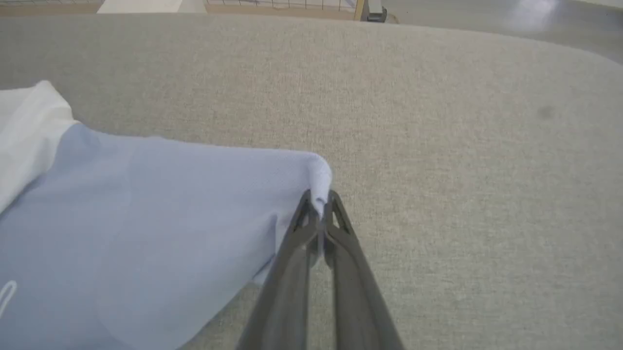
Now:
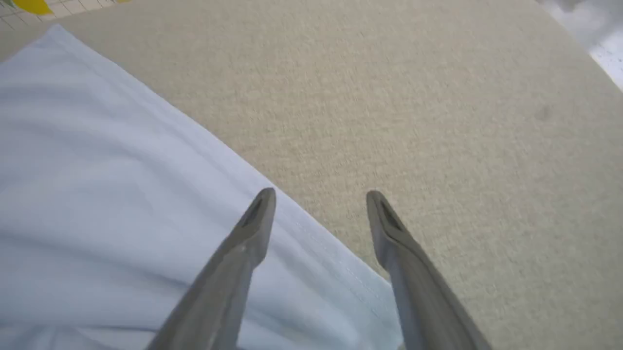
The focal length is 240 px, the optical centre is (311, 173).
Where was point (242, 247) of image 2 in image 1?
moved
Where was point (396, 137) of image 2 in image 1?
[561, 309]
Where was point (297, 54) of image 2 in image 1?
[460, 169]
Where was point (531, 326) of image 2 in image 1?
out of view
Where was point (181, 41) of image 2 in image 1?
[329, 114]
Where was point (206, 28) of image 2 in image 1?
[356, 102]
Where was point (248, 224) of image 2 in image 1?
on the gripper
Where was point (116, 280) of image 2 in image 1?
out of view
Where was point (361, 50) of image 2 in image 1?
[528, 180]
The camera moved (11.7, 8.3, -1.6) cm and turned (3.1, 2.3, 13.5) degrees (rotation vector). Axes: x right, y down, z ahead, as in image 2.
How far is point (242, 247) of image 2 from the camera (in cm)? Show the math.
In image 1: it moved, so can't triangulate
Estimated depth: about 7.7 cm
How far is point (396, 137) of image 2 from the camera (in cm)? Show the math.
In image 1: (561, 309)
Lens distortion: too large to triangulate
Estimated depth: about 16.7 cm
